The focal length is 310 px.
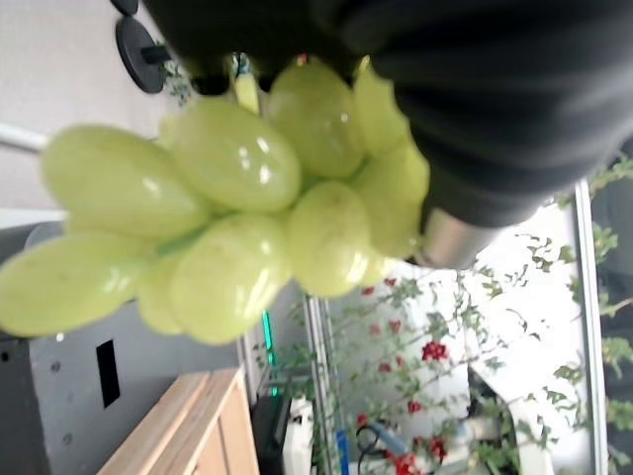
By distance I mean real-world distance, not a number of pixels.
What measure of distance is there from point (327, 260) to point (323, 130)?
0.127ft

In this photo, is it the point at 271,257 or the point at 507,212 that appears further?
the point at 271,257

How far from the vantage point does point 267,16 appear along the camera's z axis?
0.242ft

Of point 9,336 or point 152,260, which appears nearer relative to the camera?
point 152,260

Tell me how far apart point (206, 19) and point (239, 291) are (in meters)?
0.068

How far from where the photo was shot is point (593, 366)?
820 mm

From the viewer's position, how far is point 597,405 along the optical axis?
0.819 metres

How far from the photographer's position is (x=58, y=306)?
81 millimetres

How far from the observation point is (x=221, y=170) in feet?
0.264

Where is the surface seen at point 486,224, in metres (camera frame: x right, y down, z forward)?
(0.038, -0.007, 0.073)

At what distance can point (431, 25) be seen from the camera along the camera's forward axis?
0.048 metres

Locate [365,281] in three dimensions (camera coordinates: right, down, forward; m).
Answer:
(0.015, 0.009, 0.105)

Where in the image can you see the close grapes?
[228, 219]

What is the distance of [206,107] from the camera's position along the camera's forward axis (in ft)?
0.268

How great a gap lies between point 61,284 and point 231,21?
0.259 ft

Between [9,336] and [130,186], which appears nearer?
[130,186]

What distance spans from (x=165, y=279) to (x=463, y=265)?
0.089 m

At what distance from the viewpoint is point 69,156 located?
77 millimetres
